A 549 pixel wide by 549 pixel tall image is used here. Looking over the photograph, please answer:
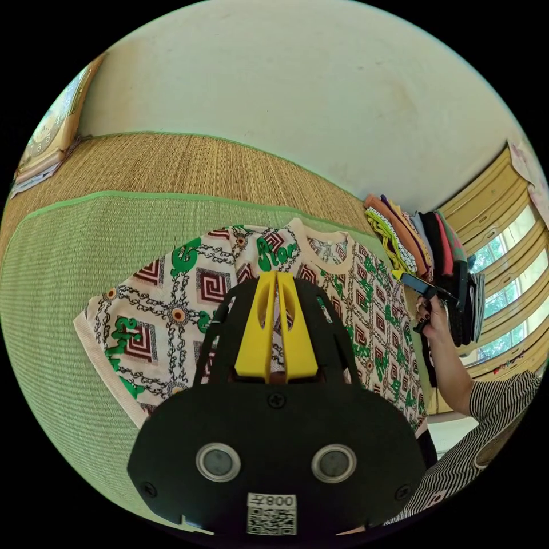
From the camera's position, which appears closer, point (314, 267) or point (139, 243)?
point (139, 243)

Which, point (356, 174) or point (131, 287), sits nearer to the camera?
point (131, 287)

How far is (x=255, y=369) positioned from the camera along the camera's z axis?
0.063 m

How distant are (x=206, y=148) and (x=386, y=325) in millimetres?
676

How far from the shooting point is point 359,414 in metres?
0.041

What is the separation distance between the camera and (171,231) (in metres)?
0.201

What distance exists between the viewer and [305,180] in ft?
1.572

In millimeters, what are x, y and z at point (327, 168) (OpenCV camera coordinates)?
(211, -459, 546)

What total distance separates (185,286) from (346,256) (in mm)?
381

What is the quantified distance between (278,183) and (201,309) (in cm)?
36.5

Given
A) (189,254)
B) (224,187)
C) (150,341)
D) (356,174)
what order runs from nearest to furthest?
(150,341) < (189,254) < (224,187) < (356,174)

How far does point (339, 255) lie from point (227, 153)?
0.406m

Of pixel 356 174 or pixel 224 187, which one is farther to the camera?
pixel 356 174

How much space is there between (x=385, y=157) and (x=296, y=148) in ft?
1.402

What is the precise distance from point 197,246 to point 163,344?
135 millimetres

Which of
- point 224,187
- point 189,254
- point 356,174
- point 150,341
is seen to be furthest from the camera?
point 356,174

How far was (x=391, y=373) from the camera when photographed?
12.36 inches

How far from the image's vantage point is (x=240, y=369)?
6.2cm

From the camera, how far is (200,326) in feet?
0.570

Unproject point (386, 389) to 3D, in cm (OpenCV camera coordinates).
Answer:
(26.6, 26.1, 28.3)

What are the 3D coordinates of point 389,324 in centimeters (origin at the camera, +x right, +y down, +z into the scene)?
(32.3, 12.4, 38.4)

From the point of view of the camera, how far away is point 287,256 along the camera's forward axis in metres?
0.274

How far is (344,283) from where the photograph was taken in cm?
34.6
